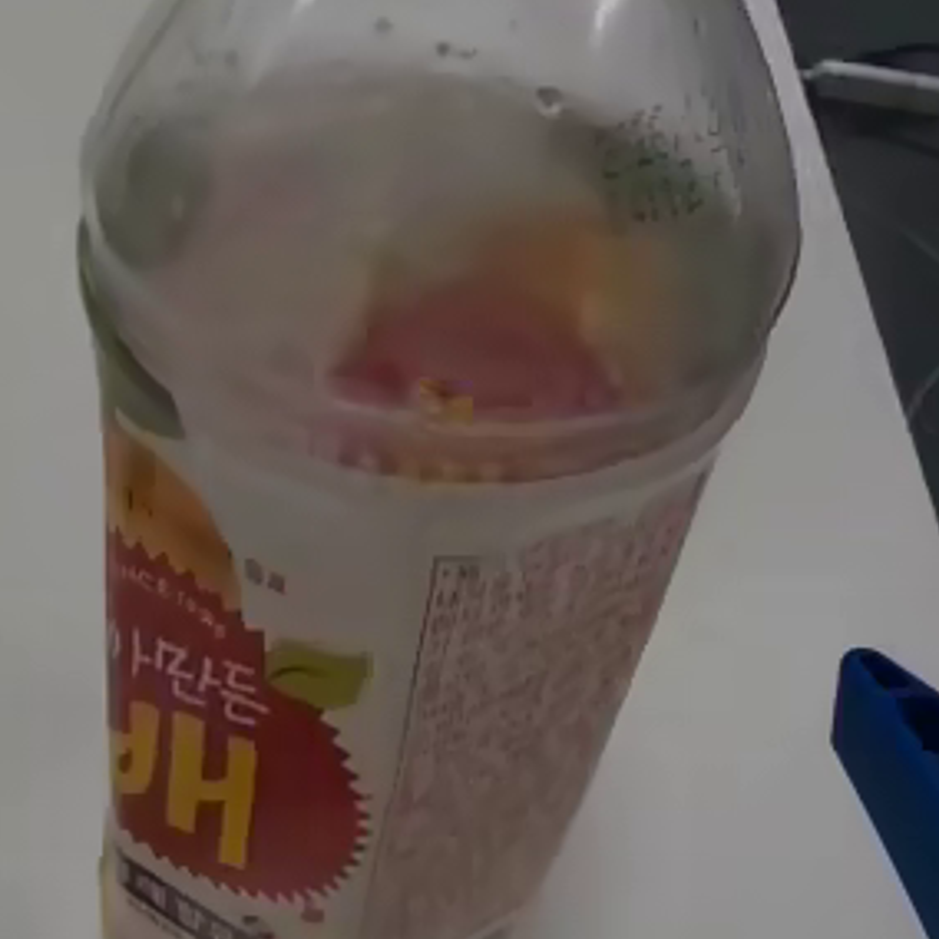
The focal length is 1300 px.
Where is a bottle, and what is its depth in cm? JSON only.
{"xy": [431, 266], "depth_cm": 10.0}
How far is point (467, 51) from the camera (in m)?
0.095
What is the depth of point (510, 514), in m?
0.109
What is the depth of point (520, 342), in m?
0.101
